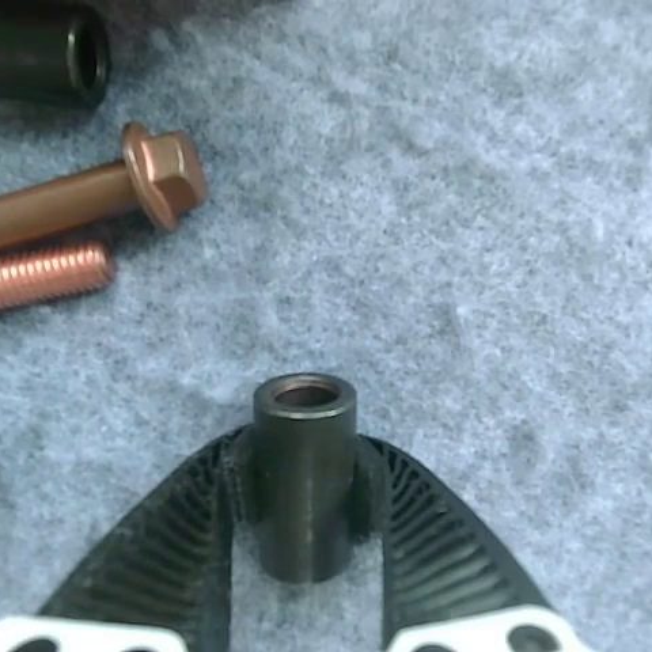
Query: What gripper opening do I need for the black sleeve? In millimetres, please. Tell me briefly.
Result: The black sleeve has a width of 18 mm.
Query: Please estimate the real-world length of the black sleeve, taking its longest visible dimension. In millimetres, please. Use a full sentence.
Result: The estimate for the length of the black sleeve is 37 mm.
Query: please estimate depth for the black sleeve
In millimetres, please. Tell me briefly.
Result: The depth at the black sleeve is 105 mm.
